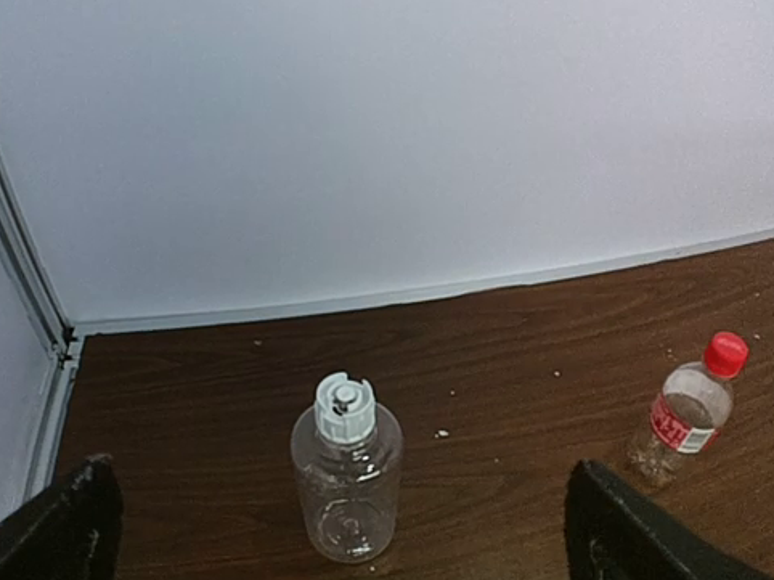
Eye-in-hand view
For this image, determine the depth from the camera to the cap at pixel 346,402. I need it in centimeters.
27.1 cm
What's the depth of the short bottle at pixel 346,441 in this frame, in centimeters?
27.4 cm
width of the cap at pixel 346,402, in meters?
0.031 m
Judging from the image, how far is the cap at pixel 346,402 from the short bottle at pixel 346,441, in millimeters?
24 mm
